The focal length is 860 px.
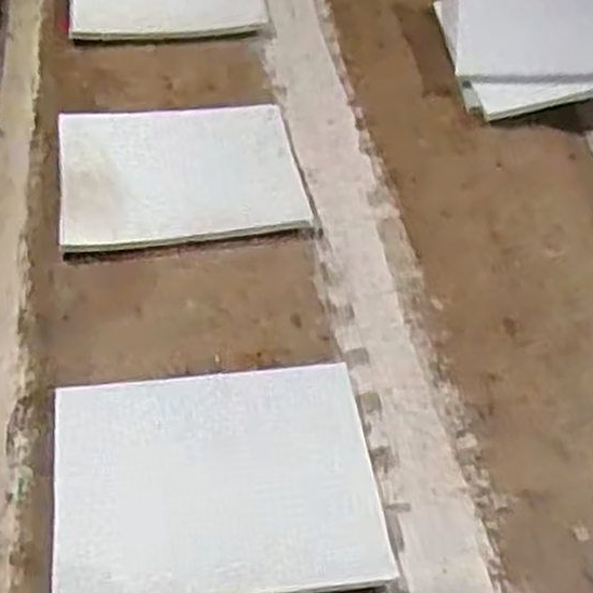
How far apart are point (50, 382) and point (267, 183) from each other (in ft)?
1.051

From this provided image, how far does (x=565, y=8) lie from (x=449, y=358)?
0.490 m

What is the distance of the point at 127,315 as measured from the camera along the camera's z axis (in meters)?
0.835

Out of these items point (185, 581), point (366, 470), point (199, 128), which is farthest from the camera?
point (199, 128)

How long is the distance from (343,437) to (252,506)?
0.102 m

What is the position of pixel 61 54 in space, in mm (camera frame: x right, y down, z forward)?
(-294, -301, 1036)

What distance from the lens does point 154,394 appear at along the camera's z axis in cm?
78.7

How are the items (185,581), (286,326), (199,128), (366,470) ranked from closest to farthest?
(185,581)
(366,470)
(286,326)
(199,128)

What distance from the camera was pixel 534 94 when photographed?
3.367 feet

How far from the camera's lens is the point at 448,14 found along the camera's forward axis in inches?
42.91

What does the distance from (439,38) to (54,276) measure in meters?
0.585

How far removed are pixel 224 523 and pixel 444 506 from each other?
0.623 ft

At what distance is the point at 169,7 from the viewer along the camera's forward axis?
3.987 feet

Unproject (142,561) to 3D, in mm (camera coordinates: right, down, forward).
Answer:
(-123, 209, 695)

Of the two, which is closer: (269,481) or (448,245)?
(269,481)

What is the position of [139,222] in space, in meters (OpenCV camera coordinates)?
(-0.164, -0.077, 0.881)

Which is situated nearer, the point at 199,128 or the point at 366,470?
the point at 366,470

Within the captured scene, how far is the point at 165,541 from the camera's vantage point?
27.92 inches

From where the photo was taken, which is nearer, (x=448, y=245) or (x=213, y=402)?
(x=213, y=402)

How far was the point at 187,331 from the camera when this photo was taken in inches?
32.74

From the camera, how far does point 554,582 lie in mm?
730

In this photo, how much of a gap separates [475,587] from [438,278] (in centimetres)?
31.1

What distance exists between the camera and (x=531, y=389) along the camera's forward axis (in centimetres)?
83.4
